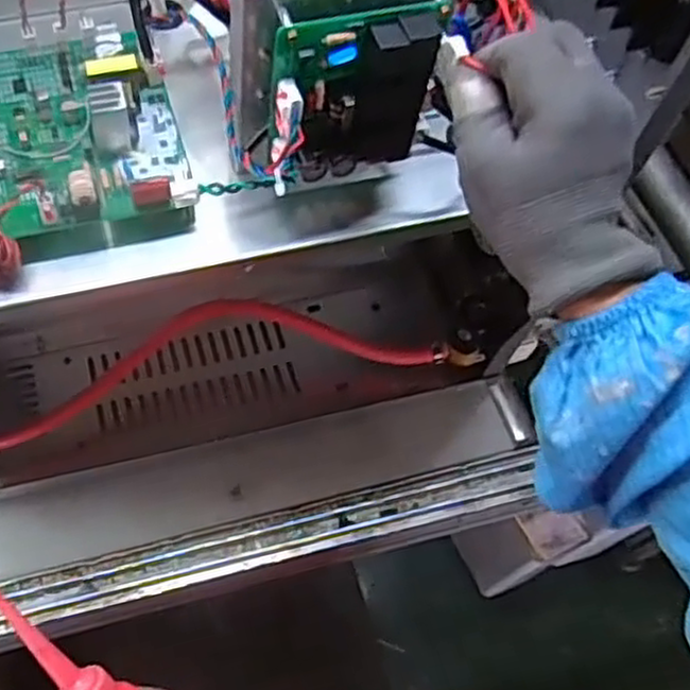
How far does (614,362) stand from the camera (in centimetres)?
36.6

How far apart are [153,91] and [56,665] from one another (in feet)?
1.11

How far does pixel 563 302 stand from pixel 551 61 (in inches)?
4.28

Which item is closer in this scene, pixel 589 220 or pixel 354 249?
pixel 589 220

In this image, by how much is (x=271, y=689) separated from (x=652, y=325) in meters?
0.98

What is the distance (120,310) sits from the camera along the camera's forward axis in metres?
0.73

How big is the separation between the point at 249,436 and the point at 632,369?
44.6 cm

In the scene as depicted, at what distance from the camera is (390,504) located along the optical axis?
70.3cm

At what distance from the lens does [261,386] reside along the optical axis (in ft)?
2.38

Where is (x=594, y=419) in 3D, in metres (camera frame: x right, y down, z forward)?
(0.110, 0.035, 0.372)

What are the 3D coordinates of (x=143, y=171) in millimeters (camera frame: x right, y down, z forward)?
(-119, -101, 446)

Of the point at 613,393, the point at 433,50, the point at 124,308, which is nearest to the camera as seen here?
the point at 613,393

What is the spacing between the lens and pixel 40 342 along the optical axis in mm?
708

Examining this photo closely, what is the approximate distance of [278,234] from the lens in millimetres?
498

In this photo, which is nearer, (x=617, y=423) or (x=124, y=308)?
(x=617, y=423)

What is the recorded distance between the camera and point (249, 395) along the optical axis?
0.72 metres

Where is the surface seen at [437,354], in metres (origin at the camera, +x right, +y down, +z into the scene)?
(0.080, 0.010, 0.739)

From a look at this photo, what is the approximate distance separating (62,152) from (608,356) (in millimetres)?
315

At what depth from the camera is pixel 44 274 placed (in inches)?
17.44

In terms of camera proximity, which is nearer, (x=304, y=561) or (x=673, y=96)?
(x=673, y=96)

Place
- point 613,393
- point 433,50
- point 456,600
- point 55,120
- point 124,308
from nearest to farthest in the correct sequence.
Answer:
point 613,393, point 433,50, point 55,120, point 124,308, point 456,600

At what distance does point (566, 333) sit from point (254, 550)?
1.216 feet

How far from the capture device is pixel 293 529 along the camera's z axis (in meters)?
0.67
